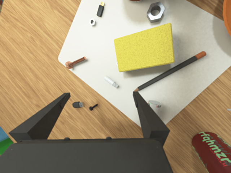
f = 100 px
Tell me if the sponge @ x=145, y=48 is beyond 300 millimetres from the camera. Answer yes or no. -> No.
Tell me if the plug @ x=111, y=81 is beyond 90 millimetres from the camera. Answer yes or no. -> Yes.
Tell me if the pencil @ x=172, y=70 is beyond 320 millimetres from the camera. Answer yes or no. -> No.
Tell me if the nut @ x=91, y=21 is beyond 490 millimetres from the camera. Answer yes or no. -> No.
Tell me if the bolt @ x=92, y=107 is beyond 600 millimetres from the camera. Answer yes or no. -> No.
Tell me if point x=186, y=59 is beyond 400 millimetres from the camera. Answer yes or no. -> No.
